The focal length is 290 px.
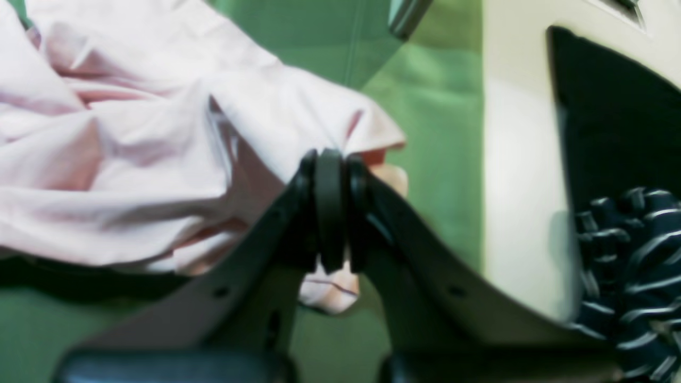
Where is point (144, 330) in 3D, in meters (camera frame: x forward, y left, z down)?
(0.048, 0.033, 0.023)

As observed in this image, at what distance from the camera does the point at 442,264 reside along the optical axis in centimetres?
6.6

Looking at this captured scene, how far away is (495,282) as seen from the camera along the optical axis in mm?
288

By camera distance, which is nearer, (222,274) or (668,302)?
(222,274)

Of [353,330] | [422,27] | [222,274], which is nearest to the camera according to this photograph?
[222,274]

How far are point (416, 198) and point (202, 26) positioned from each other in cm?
24.8

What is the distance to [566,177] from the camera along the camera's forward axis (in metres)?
0.341

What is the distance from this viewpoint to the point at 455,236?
28.2 centimetres

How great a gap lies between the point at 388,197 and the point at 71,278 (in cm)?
23.8

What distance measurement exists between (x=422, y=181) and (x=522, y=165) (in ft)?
0.430

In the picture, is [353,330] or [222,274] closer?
[222,274]

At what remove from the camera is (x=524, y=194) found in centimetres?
32.0

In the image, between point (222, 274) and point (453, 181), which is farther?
point (453, 181)

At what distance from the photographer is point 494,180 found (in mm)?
311

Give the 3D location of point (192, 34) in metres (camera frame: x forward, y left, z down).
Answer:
(0.252, 0.129, -0.137)

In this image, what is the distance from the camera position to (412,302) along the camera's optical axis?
0.221 feet

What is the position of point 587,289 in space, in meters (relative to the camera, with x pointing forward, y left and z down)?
(0.314, -0.267, 0.106)

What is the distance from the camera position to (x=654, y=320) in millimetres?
275

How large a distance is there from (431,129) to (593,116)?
24.3 cm

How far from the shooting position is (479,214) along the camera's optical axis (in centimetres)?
29.3

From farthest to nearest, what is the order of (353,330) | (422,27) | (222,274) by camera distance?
(422,27), (353,330), (222,274)

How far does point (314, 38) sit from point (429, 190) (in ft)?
0.616

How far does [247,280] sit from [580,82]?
0.486 meters
